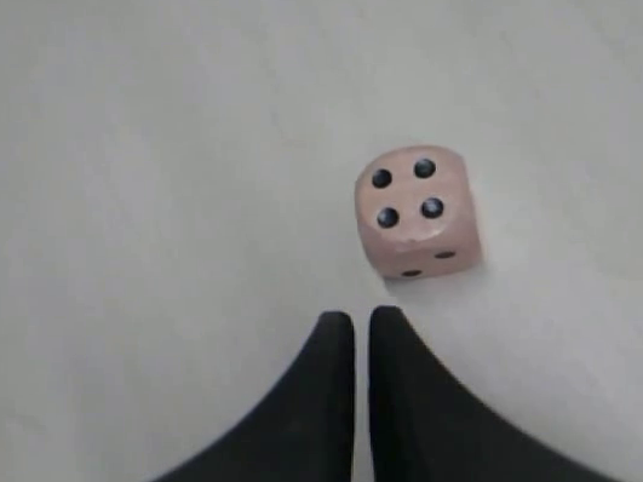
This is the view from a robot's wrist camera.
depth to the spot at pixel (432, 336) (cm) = 17.1
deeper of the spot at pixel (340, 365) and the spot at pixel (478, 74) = spot at pixel (478, 74)
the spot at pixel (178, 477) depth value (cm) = 6.4
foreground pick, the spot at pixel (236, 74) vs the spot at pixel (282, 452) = spot at pixel (282, 452)
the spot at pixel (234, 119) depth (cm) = 21.3
